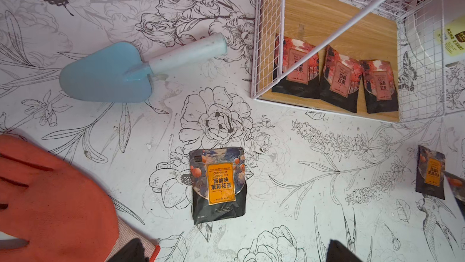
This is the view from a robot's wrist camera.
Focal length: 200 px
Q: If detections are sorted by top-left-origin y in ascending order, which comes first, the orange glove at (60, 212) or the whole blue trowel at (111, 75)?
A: the whole blue trowel
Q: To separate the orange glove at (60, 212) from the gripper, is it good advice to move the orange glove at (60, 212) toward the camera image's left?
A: yes
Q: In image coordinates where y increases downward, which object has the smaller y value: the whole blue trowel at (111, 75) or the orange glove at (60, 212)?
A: the whole blue trowel
